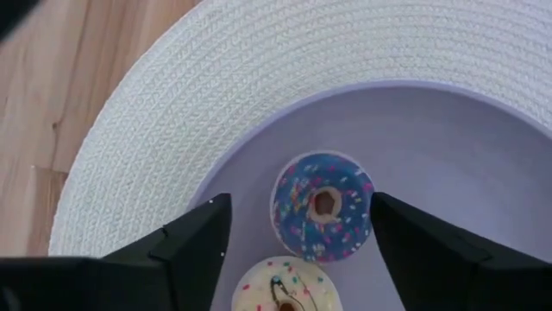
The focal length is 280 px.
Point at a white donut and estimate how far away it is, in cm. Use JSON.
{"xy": [278, 288], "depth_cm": 12.0}
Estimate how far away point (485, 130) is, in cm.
12.2
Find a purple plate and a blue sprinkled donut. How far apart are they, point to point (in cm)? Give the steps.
Purple plate: at (456, 164), depth ≈ 13.1 cm
Blue sprinkled donut: at (322, 206), depth ≈ 12.4 cm
Difference in the image plane ≈ 6.7 cm
Depth difference = 13.1 - 12.4 = 0.7 cm
Distance = sqrt(difference in the image plane^2 + depth difference^2) = sqrt(6.7^2 + 0.7^2) = 6.7 cm
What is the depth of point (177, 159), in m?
0.14
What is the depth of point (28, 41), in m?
0.15
